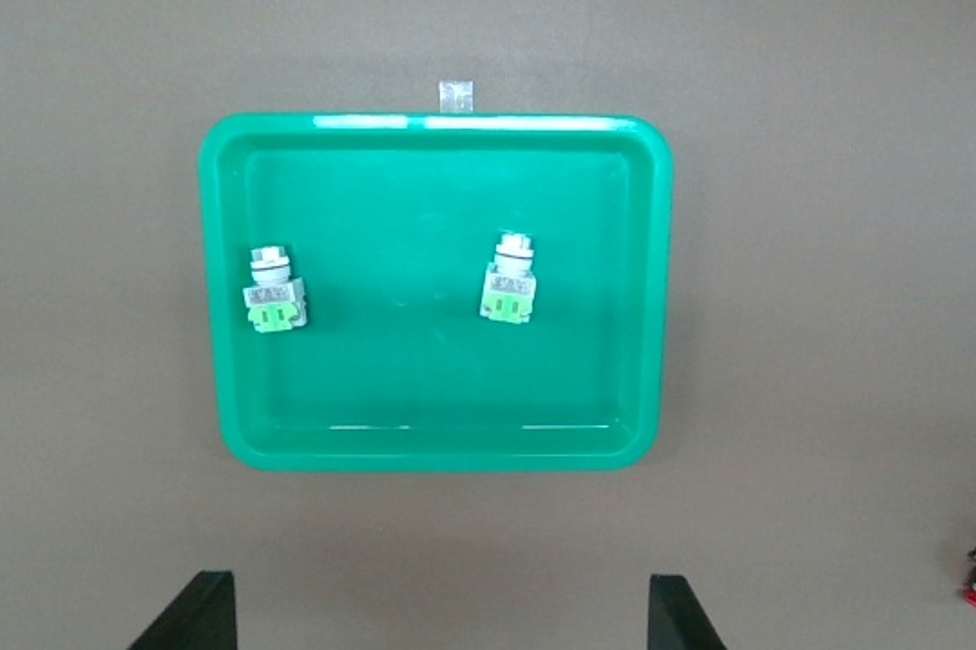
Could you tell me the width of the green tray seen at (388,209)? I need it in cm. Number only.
33.0
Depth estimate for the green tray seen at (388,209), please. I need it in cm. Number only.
52.4
